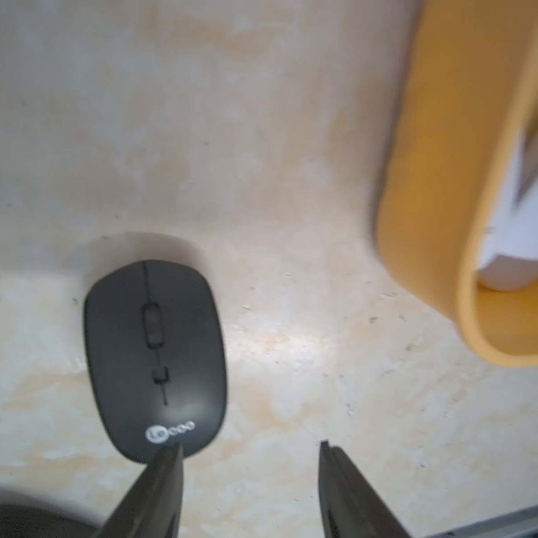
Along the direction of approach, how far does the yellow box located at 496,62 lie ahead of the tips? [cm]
roughly 4.3 centimetres
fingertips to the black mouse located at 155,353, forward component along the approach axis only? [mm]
roughly 37 millimetres
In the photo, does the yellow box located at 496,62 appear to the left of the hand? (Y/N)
N
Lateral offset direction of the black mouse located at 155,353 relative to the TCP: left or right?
left
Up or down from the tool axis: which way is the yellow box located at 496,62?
up
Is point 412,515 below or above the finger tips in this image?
below
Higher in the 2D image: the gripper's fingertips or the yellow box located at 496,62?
the yellow box located at 496,62
